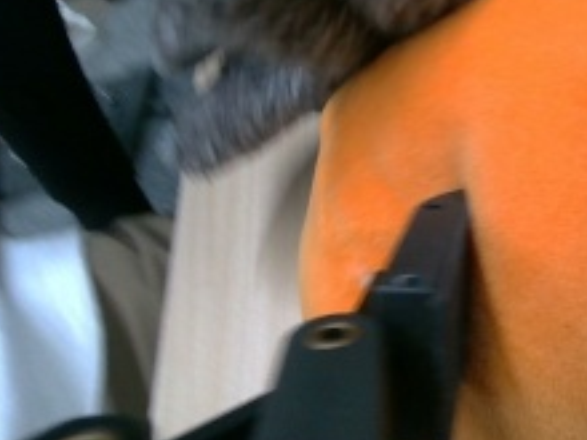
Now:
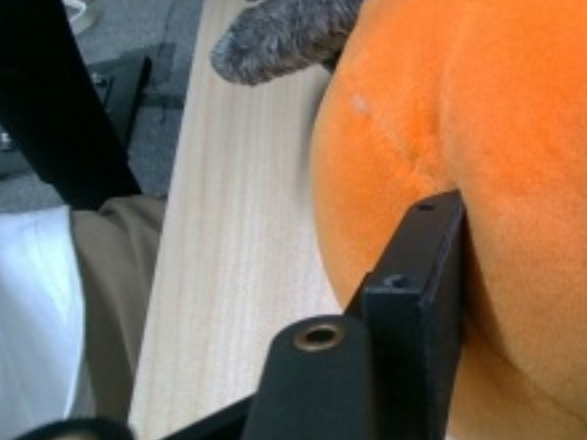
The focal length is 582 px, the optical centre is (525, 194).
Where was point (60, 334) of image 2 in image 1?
[78, 359]
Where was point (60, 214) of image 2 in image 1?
[72, 240]
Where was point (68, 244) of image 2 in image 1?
[81, 269]
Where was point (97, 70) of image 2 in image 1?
[103, 87]
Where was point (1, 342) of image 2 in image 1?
[20, 369]
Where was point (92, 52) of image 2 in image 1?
[96, 67]
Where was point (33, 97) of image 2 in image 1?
[40, 120]
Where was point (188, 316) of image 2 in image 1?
[200, 340]
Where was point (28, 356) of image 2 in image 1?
[47, 381]
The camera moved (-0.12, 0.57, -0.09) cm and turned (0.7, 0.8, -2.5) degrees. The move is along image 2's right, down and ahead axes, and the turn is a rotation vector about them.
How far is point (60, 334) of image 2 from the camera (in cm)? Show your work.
Match in image 1: (78, 359)
Lens distortion: too large to triangulate
Depth ≈ 25.9 cm
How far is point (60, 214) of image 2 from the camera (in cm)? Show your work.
Match in image 1: (72, 240)
Lens distortion: too large to triangulate
Depth ≈ 30.6 cm
